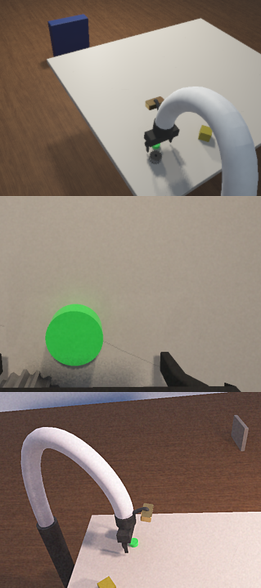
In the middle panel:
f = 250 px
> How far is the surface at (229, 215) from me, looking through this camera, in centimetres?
about 16.2 cm
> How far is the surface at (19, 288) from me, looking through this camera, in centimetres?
about 15.1 cm
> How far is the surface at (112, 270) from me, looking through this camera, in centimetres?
about 15.8 cm
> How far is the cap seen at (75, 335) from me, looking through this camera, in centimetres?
about 14.8 cm
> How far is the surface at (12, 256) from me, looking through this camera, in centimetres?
about 14.6 cm
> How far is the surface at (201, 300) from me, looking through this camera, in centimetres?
about 17.2 cm
